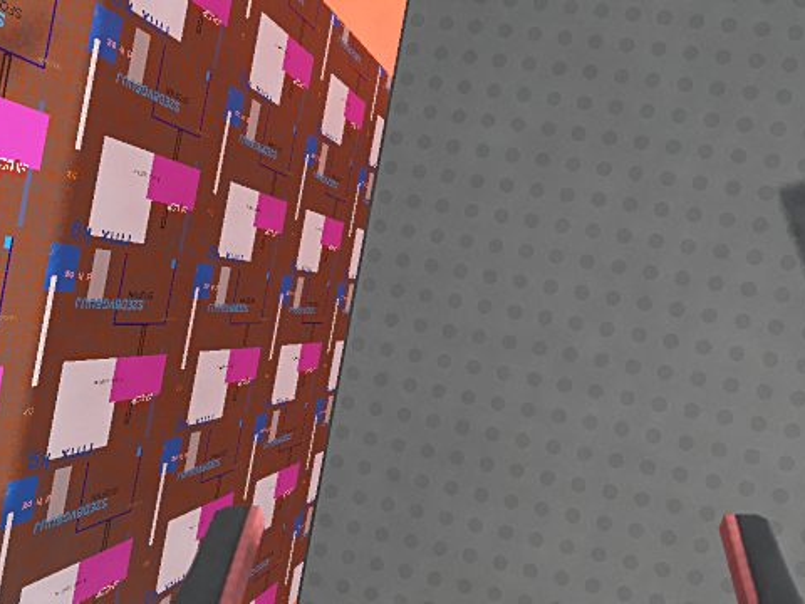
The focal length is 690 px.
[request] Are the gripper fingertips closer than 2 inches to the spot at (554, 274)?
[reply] No
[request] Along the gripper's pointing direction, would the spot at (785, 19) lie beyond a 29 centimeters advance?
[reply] No
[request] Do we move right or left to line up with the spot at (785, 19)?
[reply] Right
